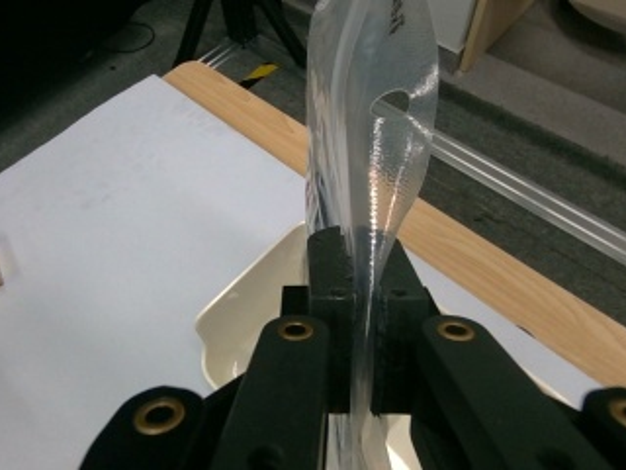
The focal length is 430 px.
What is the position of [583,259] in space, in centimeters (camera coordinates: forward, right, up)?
(106.9, 68.5, -6.2)

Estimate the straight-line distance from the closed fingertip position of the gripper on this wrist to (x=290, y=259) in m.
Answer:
0.23

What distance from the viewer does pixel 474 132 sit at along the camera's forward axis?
4.200 ft

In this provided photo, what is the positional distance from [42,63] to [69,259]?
4.269 feet

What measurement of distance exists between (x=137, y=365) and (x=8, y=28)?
136.0cm

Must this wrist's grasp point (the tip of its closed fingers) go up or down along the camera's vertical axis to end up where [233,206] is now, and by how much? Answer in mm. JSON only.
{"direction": "up", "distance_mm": 37}

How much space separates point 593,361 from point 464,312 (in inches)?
4.66

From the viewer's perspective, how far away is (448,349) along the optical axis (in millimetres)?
66

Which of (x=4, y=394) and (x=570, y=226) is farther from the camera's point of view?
(x=570, y=226)

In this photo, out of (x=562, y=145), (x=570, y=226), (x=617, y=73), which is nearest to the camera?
(x=570, y=226)

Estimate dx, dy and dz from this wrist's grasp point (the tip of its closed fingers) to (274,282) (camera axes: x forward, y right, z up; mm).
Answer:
(231, -39, -32)

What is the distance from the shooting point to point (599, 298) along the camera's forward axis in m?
1.02

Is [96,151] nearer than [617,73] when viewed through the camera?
Yes

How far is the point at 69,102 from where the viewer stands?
1.48 m

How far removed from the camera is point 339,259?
0.09 metres

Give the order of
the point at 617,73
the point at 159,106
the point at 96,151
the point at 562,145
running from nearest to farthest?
the point at 96,151, the point at 159,106, the point at 562,145, the point at 617,73

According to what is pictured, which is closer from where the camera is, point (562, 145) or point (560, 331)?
point (560, 331)

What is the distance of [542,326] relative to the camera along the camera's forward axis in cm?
38.9

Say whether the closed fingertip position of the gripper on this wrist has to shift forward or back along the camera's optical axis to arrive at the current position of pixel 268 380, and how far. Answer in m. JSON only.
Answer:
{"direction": "back", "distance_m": 0.053}

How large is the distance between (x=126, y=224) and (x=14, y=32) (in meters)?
1.23

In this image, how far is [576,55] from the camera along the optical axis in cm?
141.7

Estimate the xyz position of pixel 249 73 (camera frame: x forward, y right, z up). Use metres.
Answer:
(1.518, -0.228, 0.578)

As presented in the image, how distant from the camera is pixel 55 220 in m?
0.46

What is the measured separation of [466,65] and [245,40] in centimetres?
80.1

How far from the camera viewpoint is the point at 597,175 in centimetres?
117.3

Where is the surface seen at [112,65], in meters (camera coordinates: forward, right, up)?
(1.576, -0.749, 0.632)

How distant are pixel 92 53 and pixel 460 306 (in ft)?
5.55
